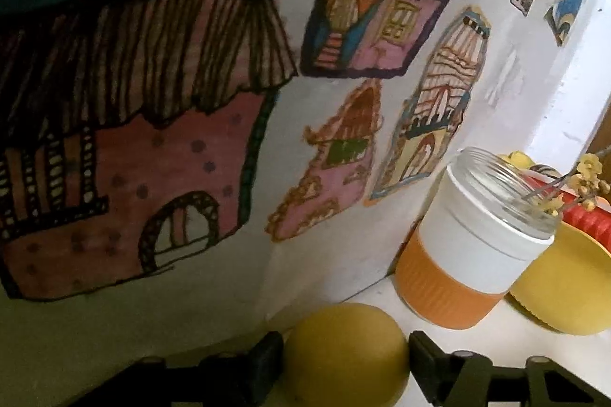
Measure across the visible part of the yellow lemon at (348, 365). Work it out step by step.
Real size ≈ 5.1 cm
Edges: (283, 365), (408, 365)
Size in pixels = 408 − 283 = 125 px
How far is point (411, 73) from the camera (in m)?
0.114
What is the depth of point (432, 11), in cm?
9.6
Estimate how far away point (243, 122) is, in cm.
7.7
